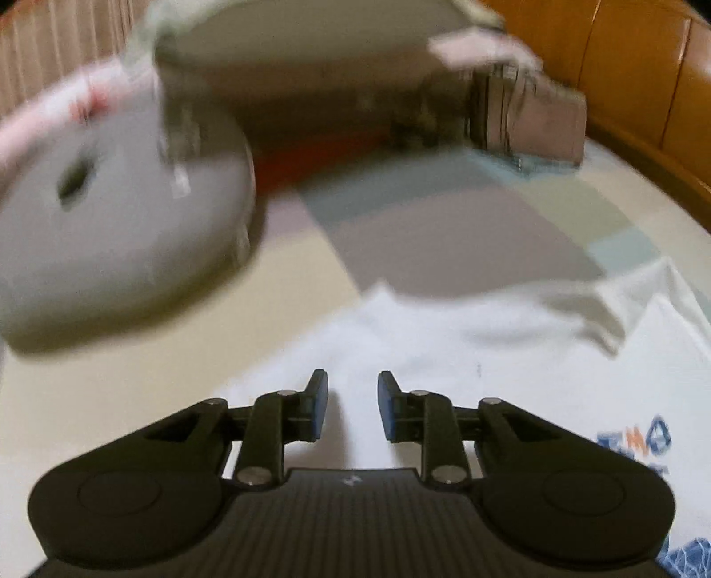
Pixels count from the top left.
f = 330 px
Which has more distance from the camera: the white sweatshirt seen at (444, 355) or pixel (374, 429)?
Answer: the white sweatshirt seen at (444, 355)
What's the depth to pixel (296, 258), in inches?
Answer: 10.3 in
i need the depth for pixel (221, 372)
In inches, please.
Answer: 7.5 in
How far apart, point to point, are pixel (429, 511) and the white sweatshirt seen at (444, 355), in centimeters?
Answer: 14.6 cm
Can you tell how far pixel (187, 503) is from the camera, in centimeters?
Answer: 4.9 cm
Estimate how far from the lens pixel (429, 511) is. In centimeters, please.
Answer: 4.9 cm
